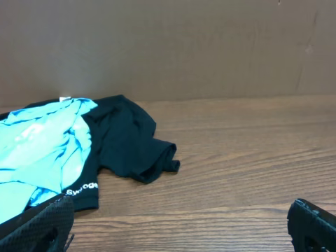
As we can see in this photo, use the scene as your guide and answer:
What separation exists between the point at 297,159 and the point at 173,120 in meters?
0.26

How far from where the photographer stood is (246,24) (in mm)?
519

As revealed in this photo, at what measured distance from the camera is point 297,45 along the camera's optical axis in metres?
0.55

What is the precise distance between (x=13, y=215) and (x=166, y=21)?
45.3cm

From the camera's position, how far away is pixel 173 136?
1.513ft

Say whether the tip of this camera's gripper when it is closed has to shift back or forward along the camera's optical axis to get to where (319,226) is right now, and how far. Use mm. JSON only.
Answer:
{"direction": "back", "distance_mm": 23}

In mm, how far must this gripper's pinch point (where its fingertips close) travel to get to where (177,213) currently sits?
216

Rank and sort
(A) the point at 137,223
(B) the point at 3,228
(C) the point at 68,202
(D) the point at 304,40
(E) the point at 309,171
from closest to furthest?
(B) the point at 3,228
(C) the point at 68,202
(A) the point at 137,223
(E) the point at 309,171
(D) the point at 304,40

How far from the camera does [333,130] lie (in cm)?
45.1

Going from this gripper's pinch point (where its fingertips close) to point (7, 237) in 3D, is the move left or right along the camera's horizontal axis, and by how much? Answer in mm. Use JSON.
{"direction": "left", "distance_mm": 48}

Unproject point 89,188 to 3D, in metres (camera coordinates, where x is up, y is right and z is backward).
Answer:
(-0.086, -0.107, -0.318)

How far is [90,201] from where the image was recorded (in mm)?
306

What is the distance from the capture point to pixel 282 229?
26.5 centimetres

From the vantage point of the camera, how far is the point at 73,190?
31.5cm

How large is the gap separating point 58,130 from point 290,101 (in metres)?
0.56

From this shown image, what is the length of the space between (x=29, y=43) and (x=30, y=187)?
382 mm

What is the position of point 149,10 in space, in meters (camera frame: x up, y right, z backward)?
(0.253, -0.040, -0.503)

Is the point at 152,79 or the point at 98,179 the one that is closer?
the point at 98,179

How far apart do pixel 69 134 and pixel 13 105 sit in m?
0.31

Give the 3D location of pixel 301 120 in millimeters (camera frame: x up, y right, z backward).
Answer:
(14, 305, -496)

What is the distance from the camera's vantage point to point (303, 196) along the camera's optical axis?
0.31 metres

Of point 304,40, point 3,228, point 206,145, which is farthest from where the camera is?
point 304,40

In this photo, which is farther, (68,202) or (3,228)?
(68,202)

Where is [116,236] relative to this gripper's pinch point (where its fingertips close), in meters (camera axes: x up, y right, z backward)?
(-0.097, -0.067, -0.178)

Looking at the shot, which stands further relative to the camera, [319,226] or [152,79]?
[152,79]

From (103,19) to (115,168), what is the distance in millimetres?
342

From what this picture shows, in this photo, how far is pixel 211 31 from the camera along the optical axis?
52.7cm
